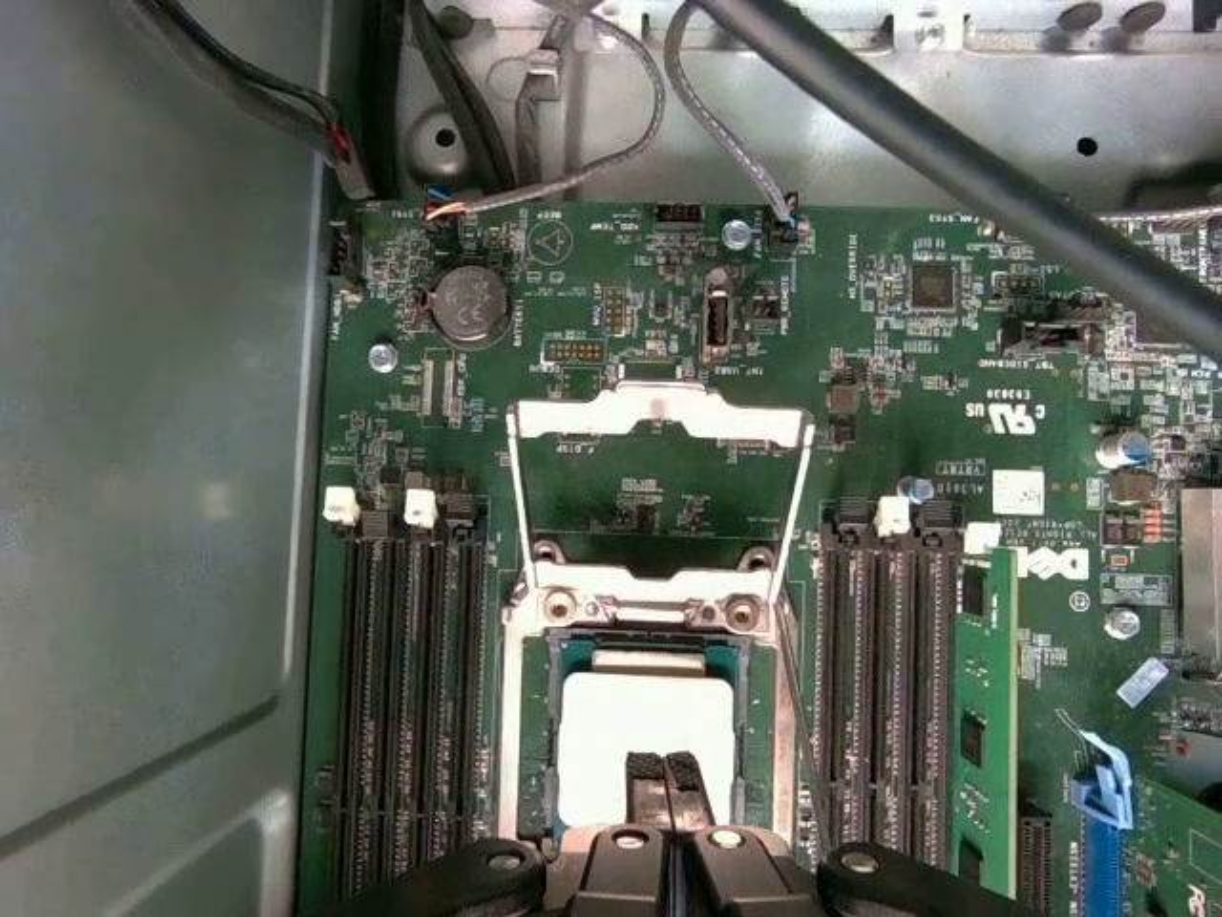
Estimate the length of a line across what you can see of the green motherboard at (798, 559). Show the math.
Real span ~ 22.5 cm
Opposite edges: (316, 558), (1179, 560)
Span in the image = sqrt((1179 - 316)**2 + (560 - 558)**2) = 863 px
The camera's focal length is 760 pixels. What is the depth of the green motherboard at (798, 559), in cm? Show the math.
Distance = focal length * real span / span in the image = 760 * 22.5 / 863 = 19.8 cm
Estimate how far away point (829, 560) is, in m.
0.19
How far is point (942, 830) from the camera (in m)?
0.19
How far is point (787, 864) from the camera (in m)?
0.10
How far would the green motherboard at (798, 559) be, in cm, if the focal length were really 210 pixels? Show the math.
Distance = focal length * real span / span in the image = 210 * 22.5 / 863 = 5.5 cm
